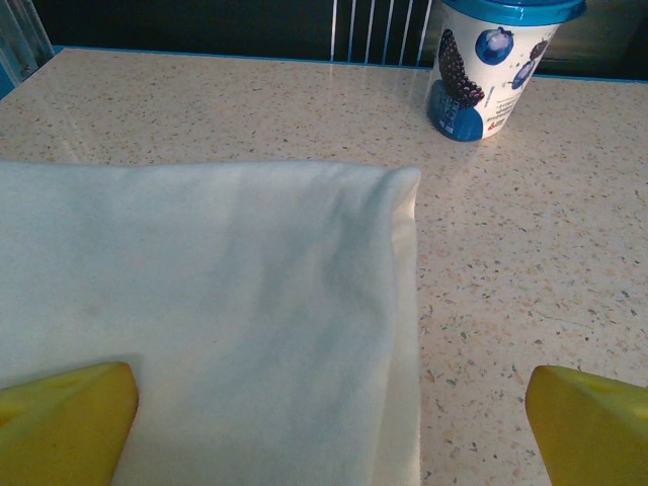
Question: If each half of the frame held a separate inventory, which half's inventory, left or right, would be missing the blue-lidded cup at column 486, row 66?
Answer: left

Question: If only the left half of the picture were blacked out, would the blue-lidded cup at column 486, row 66 be mostly blacked out too?
Answer: no

